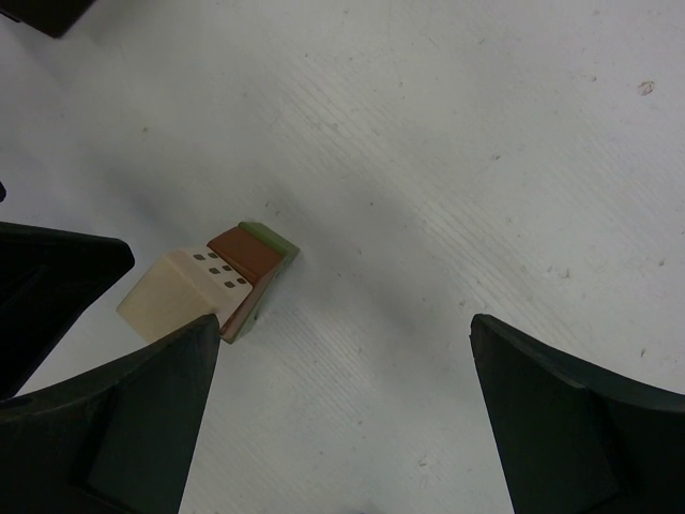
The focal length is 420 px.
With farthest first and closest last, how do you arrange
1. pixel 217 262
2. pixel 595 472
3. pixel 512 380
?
pixel 217 262 → pixel 512 380 → pixel 595 472

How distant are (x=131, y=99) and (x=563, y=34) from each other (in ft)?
0.81

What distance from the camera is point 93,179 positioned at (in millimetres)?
256

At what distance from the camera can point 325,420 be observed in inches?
9.80

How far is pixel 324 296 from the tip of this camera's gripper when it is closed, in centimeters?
9.6

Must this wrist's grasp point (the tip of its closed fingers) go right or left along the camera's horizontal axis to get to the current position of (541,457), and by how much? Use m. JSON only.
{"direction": "right", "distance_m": 0.045}

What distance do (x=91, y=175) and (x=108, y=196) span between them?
17 millimetres

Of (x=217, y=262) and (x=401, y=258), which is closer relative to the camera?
(x=217, y=262)

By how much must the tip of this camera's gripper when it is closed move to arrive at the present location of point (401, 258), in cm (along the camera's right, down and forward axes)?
(3.0, -2.1, 8.8)

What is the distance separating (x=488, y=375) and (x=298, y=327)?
5.45 inches

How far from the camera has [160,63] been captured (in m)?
0.25

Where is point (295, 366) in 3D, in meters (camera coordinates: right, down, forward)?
(-0.033, 0.061, 0.249)

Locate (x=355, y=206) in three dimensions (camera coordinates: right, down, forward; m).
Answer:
(0.003, -0.032, 0.238)

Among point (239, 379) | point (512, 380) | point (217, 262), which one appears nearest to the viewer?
point (512, 380)

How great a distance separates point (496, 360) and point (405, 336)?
4.64 inches

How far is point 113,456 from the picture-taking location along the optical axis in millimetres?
81

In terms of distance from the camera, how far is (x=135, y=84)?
0.817 feet

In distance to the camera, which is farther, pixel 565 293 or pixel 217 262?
pixel 565 293

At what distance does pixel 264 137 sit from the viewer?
0.24 metres

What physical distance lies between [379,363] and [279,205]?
0.354 feet

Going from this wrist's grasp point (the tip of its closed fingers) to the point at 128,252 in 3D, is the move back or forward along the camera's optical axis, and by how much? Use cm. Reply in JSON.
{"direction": "forward", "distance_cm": 2.1}

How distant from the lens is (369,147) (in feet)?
0.77

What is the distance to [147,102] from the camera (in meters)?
0.25

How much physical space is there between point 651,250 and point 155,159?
0.28 meters

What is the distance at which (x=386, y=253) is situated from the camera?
23.8 centimetres

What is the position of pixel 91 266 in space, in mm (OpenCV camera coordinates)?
(-97, 1, 155)

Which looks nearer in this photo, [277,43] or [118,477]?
[118,477]
